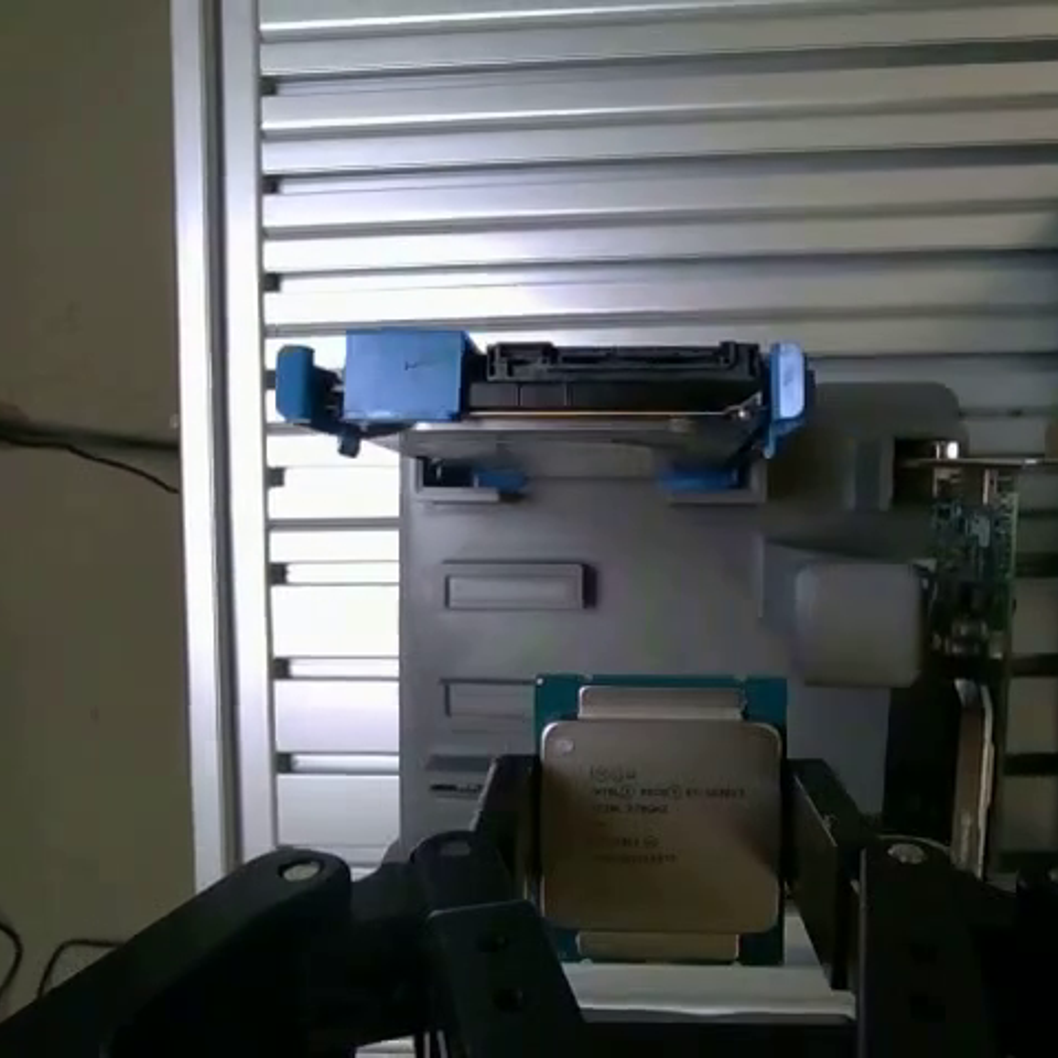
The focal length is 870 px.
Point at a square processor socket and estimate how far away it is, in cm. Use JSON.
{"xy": [660, 810], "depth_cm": 13.6}
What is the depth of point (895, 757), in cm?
30.6
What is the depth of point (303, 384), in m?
0.186
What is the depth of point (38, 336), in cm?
121.0
